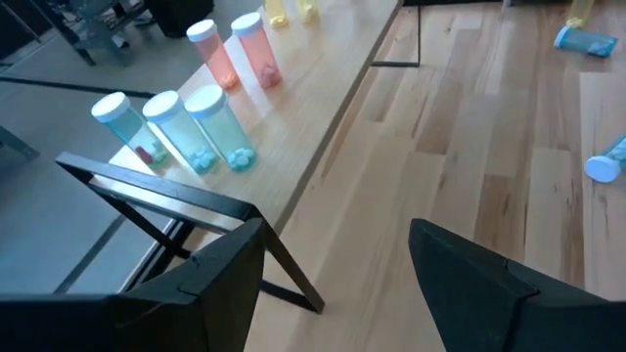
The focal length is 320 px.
Q1. Sorting by position in the frame with the lowest in the image listed first, which of the white cap at (111, 106) or the pink bottle at (246, 25) comes first?
A1. the white cap

Q2. Shifting my gaze from the pink bottle at (246, 25) to the white cap at (111, 106) in this shot, do my eyes move left or right?
A2. left

Q3. If a robot misplaced the pink bottle at (246, 25) onto the white cap at (111, 106)'s location, which direction in the image fixes it, right or left?
A3. right

